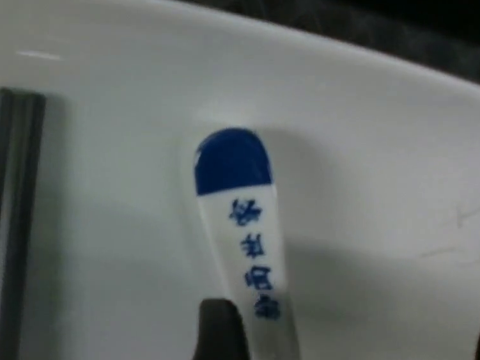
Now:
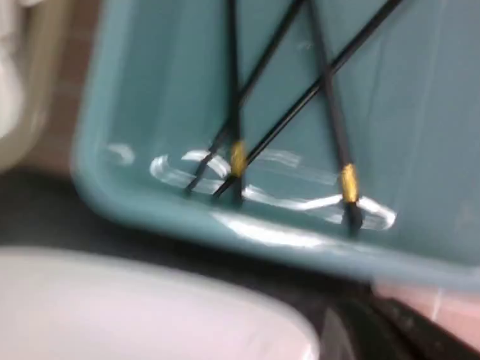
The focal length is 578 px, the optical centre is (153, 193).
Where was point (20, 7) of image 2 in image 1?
out of view
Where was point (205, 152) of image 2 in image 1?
out of view
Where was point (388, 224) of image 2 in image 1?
out of view
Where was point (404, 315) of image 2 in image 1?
on the gripper
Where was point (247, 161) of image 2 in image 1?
out of view
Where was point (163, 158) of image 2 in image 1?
out of view
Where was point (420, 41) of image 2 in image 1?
out of view
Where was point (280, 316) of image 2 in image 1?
out of view
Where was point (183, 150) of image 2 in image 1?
out of view
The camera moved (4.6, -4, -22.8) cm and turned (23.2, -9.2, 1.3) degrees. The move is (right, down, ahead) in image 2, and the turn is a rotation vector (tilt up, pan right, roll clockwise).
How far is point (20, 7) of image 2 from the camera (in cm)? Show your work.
In image 1: out of view, so can't triangulate
Estimated depth ≈ 34.0 cm
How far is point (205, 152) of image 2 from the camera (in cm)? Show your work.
In image 1: out of view, so can't triangulate
Estimated depth ≈ 36.4 cm
